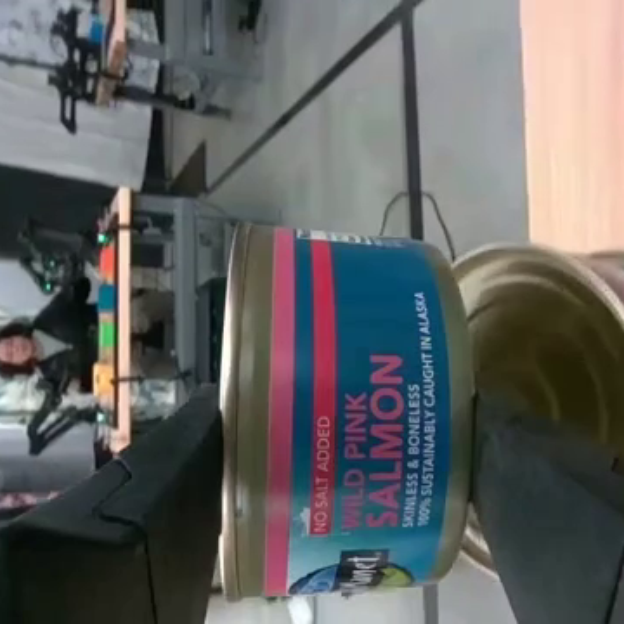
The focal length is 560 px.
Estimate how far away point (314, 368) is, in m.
0.092
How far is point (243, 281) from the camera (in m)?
0.099
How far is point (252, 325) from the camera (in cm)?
9.4
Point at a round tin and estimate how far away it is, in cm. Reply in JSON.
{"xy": [345, 366], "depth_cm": 9.2}
